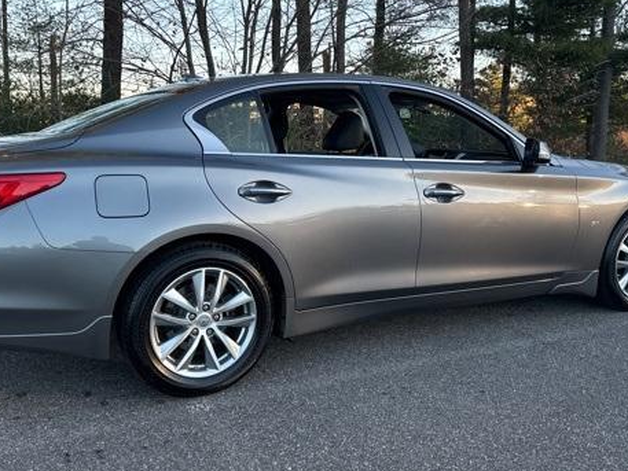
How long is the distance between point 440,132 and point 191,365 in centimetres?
364

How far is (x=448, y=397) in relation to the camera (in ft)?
10.6

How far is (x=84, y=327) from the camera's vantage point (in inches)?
113

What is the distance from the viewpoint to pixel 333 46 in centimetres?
1145

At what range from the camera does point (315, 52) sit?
1124 cm

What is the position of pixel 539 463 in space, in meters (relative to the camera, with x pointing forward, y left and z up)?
(2.64, -0.90, -0.91)

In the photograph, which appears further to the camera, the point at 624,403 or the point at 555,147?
the point at 555,147

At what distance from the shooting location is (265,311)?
327 cm

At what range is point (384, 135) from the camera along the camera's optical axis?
3681 millimetres

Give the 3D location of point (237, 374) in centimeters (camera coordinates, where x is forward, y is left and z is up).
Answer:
(325, 39, -70)

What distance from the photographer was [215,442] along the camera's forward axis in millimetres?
2768

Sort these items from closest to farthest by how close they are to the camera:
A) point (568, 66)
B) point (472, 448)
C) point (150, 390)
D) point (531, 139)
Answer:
point (472, 448) < point (150, 390) < point (531, 139) < point (568, 66)

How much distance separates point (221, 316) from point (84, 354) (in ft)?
2.18

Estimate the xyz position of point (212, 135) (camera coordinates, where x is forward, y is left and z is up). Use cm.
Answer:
(317, 51, 50)

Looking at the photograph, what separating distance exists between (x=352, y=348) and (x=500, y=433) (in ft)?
3.83

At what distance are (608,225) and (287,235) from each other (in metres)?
2.43

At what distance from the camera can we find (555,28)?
16.2 meters

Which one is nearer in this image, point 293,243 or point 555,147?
point 293,243

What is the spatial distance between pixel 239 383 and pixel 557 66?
1568 centimetres

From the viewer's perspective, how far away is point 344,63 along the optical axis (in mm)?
11836

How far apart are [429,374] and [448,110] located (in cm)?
164

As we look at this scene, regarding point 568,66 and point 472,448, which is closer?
point 472,448

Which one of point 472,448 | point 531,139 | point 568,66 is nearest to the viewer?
point 472,448
